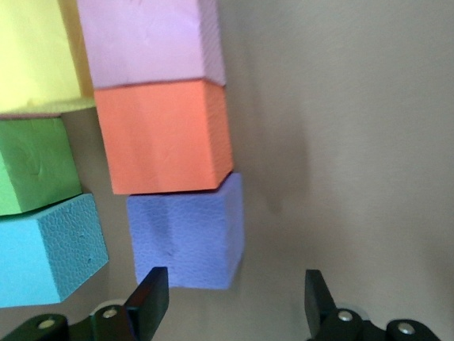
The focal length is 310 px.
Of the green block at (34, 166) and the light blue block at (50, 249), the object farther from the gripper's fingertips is the green block.
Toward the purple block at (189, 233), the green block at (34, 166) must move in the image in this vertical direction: down.
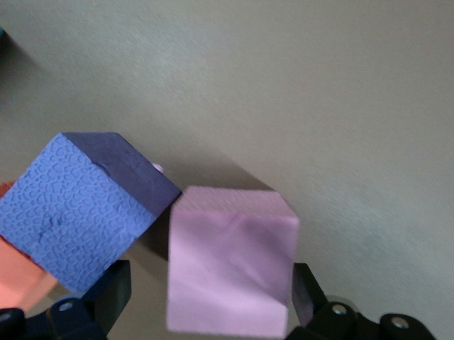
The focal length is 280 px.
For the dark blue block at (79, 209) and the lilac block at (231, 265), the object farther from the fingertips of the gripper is the dark blue block.
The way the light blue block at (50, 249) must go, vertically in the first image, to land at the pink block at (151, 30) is up.
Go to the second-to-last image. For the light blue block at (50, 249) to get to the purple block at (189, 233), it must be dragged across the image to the right.
